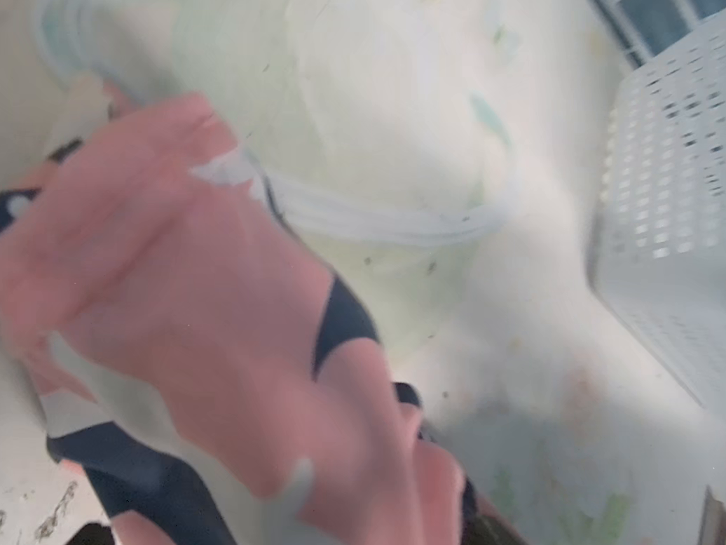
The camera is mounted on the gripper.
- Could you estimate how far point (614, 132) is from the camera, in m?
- about 0.417 metres
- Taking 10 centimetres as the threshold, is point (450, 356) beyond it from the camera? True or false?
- true
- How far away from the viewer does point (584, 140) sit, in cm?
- about 38.9 centimetres
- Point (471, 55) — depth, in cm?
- about 29.3 centimetres
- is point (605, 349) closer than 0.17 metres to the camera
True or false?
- false
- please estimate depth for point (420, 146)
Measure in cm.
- about 25.4 centimetres
